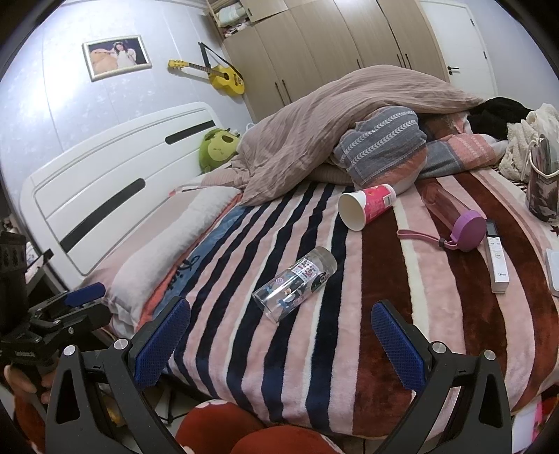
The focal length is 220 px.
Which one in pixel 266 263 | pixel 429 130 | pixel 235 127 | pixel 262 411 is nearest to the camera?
pixel 262 411

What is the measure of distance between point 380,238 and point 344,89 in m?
0.537

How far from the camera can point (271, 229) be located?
563 mm

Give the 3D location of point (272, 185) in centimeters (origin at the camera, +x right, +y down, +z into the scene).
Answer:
(-2.2, -17.5, 70.4)

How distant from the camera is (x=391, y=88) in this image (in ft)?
1.657

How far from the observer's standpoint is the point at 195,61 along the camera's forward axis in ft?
4.261

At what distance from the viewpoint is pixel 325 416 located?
0.209 m

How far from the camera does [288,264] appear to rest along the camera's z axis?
16.72 inches

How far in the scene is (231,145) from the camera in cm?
127.9

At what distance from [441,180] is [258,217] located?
0.563 metres

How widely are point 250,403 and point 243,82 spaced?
2.487 metres

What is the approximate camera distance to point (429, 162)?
1.583ft

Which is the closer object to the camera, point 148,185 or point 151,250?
point 151,250

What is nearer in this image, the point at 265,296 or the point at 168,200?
the point at 265,296

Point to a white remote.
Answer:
(498, 258)

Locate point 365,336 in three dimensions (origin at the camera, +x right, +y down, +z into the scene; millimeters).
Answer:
(113, 130, 246)

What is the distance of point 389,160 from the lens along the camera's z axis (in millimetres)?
437

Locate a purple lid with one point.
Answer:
(469, 231)

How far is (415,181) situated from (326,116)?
32.4 centimetres
